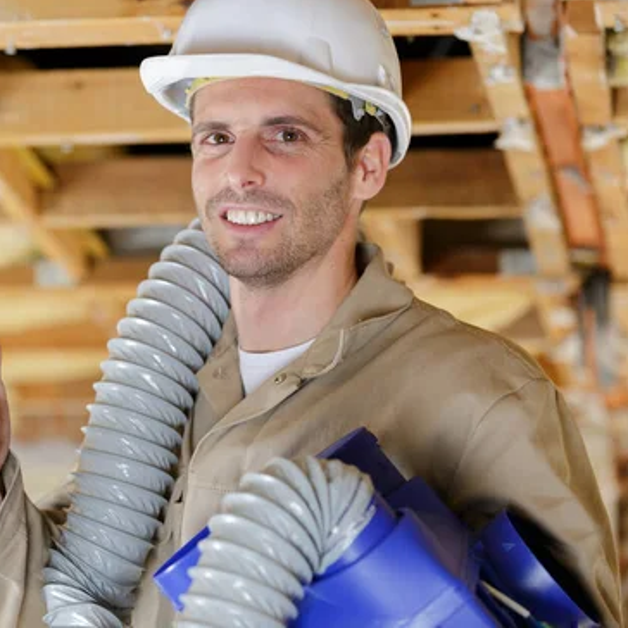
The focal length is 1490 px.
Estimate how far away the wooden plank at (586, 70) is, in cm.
277.5
